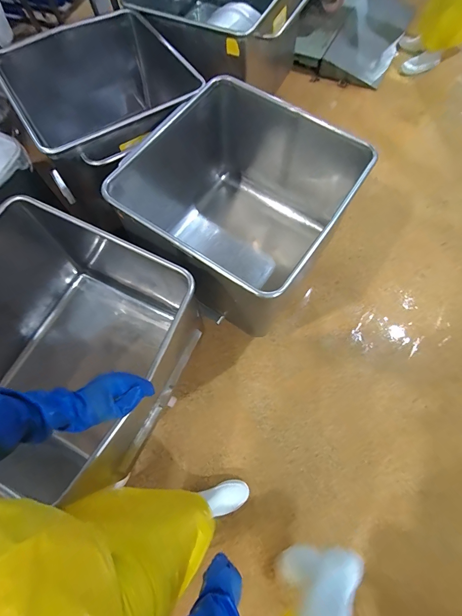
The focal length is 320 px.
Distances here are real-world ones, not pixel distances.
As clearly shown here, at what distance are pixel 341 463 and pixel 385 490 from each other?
17.2 cm

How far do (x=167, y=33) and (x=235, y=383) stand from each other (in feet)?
5.037

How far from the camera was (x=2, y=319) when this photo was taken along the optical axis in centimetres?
120.9

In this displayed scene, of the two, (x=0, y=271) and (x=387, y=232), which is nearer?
(x=0, y=271)

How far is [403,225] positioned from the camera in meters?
1.637

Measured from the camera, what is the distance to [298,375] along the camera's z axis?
1403mm

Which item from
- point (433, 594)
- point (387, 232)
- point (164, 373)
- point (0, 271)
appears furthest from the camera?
point (387, 232)

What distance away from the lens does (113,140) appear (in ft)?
3.670

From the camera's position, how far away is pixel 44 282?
1.266 m

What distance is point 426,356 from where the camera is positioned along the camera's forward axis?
1.385m

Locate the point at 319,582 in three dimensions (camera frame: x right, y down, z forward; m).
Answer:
(0.254, 0.793, 0.920)

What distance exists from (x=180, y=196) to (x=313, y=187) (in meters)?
0.577

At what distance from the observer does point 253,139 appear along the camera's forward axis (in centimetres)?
132.6

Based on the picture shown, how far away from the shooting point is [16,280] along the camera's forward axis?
1.183 m

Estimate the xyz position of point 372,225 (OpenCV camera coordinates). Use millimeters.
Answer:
(730, -425, 1643)

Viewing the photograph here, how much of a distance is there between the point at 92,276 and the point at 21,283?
26.7 cm

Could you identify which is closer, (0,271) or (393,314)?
(0,271)

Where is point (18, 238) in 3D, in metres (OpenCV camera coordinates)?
(-0.716, -0.235, 1.074)

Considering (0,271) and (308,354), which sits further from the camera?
(308,354)

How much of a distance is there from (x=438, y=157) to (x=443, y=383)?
1252 millimetres

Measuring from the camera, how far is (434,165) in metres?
1.737

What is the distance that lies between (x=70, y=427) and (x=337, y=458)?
3.451 ft

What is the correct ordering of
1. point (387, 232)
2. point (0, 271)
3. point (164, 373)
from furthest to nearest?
point (387, 232) → point (0, 271) → point (164, 373)
